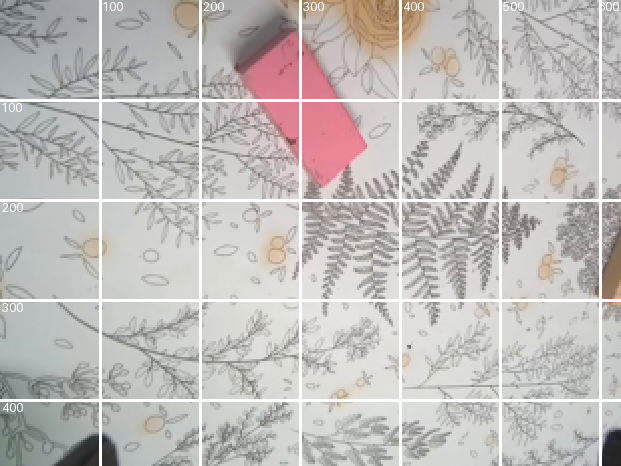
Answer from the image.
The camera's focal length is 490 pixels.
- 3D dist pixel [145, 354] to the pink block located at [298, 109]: 12.7 cm
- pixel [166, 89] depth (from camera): 20.3 cm
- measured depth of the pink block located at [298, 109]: 20.8 cm
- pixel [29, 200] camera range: 20.2 cm
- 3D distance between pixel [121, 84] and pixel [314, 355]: 15.9 cm
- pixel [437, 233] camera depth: 27.4 cm
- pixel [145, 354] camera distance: 24.2 cm
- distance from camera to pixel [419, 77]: 23.8 cm
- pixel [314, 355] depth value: 27.5 cm
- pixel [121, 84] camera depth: 19.7 cm
